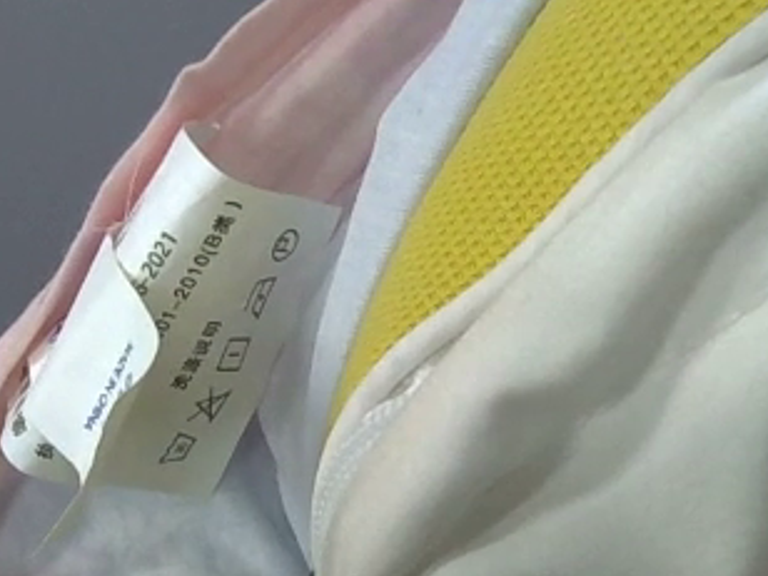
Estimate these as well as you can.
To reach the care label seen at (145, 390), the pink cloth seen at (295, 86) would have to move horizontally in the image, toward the left.
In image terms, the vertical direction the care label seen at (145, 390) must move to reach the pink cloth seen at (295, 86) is up.
